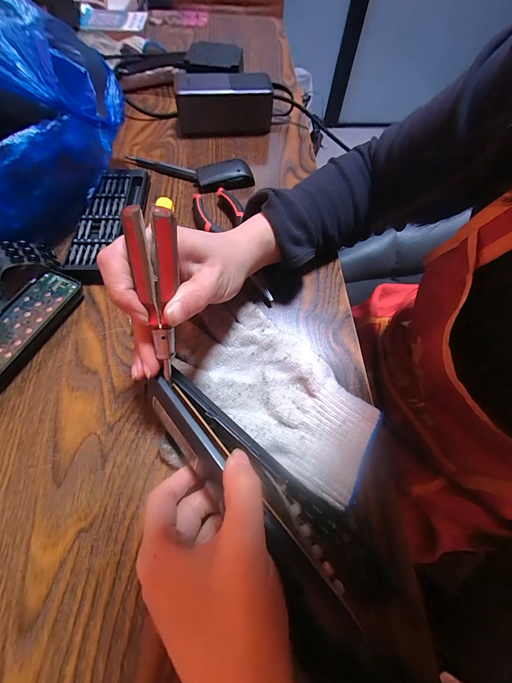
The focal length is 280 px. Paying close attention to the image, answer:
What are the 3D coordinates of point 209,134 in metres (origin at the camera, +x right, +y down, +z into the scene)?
(-0.065, -0.287, 0.385)

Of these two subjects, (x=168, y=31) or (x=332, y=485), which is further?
(x=168, y=31)

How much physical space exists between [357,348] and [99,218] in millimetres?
297

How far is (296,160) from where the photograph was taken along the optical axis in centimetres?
38.2

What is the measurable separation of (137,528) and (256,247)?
0.22 metres

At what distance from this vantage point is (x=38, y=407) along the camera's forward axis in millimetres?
220

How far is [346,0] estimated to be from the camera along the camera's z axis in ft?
3.47

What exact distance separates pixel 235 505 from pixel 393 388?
29.2cm

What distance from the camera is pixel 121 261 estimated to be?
14.7cm

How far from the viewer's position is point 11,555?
0.18m

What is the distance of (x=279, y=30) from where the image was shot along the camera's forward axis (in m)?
0.54

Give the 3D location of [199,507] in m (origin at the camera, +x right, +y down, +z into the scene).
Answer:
(-0.037, 0.107, 0.180)

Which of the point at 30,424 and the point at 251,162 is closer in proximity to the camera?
the point at 30,424

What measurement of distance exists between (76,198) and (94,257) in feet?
0.27

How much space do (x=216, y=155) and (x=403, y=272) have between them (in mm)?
387

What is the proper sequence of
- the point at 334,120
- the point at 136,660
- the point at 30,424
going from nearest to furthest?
the point at 136,660, the point at 30,424, the point at 334,120

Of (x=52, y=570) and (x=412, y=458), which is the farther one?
(x=412, y=458)

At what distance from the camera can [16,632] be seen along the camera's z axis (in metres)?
0.16

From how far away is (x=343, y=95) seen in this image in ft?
4.68

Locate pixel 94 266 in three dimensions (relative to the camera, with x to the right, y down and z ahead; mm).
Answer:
(-155, -72, 267)

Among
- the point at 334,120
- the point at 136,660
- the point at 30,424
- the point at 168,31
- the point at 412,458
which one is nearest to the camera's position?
the point at 136,660

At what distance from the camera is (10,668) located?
155 millimetres

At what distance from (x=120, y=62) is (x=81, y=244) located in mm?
323
